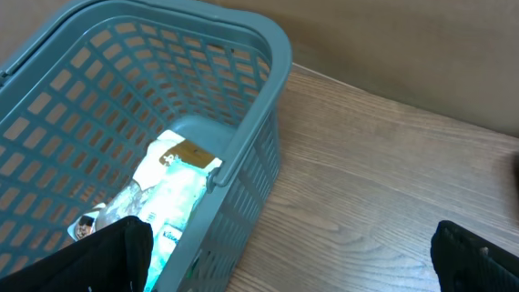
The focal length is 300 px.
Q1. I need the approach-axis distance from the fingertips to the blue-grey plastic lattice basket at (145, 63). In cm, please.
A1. 36.1 cm.

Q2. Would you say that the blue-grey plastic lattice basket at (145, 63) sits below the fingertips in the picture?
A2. No.

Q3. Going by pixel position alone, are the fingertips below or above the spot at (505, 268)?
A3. Above.

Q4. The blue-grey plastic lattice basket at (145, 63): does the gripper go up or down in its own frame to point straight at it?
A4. Down.

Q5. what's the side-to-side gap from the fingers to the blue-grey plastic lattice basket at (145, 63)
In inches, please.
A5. 8.3 in left.

